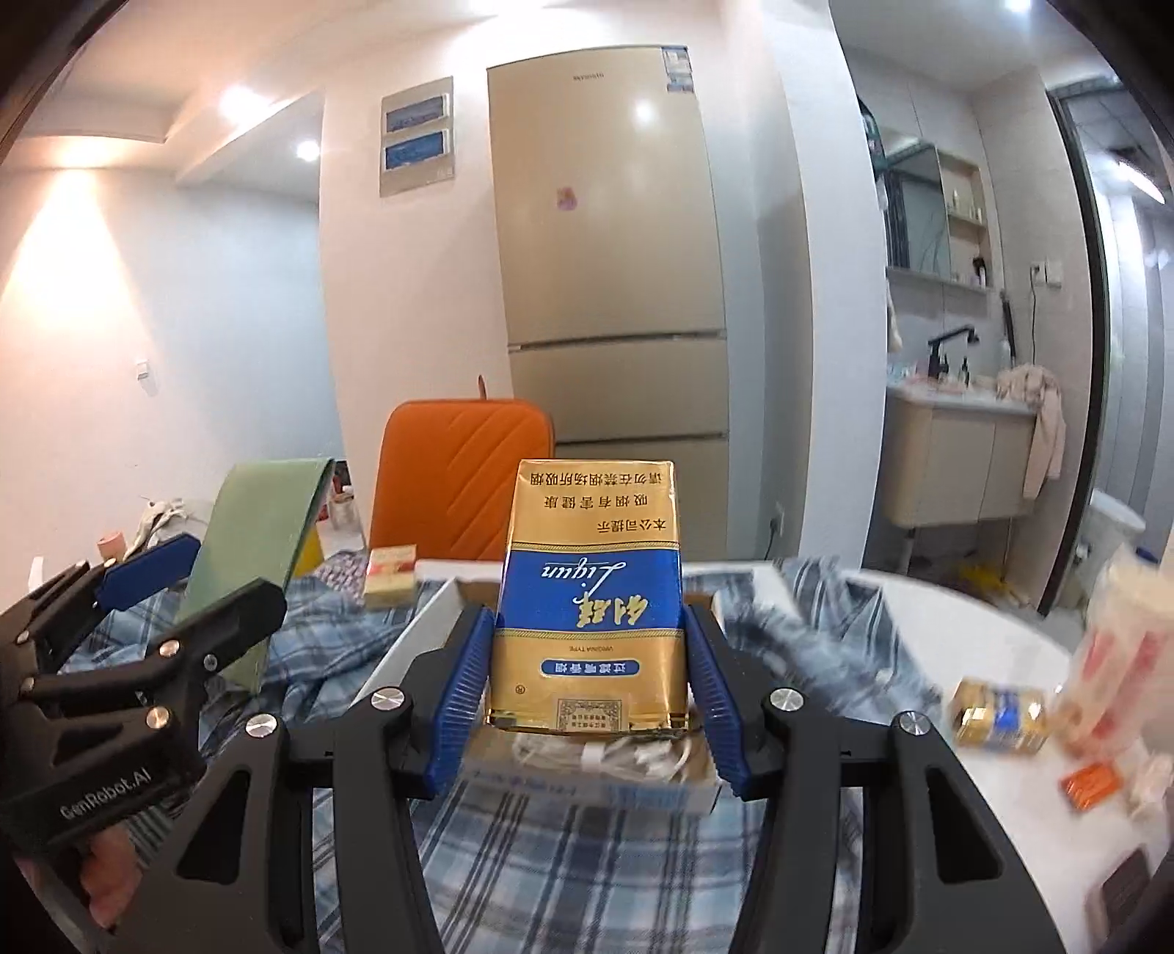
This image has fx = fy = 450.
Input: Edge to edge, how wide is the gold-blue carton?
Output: 0.050 m
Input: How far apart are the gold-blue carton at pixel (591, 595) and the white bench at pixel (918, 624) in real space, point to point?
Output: 0.386 m
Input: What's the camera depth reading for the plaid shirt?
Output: 0.198 m
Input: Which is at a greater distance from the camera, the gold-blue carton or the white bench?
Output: the white bench
